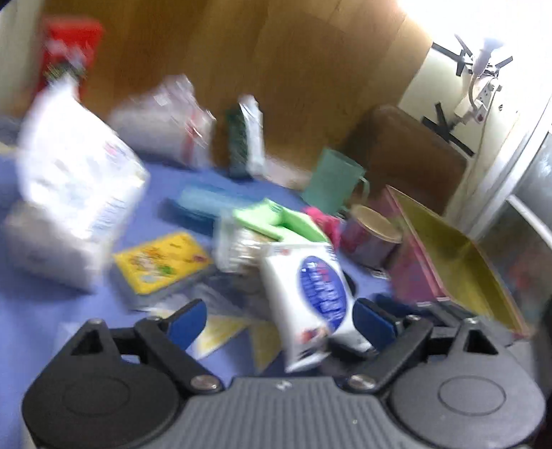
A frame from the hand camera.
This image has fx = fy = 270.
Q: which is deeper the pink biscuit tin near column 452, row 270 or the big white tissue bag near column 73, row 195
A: the pink biscuit tin
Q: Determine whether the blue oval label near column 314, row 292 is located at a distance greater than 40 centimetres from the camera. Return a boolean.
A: false
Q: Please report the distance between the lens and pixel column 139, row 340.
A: about 7.6 centimetres
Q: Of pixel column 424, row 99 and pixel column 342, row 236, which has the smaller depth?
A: pixel column 342, row 236
